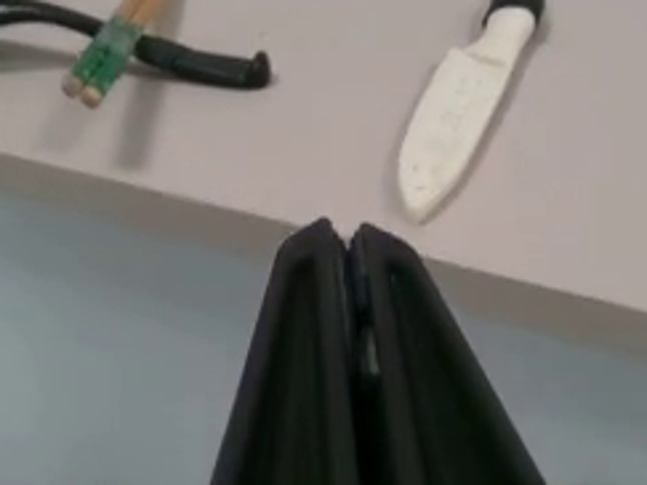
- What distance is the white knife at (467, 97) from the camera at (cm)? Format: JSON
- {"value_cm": 33.3}
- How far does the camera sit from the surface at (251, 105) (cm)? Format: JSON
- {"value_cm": 34.4}
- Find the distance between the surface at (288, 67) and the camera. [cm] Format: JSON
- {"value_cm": 37.1}
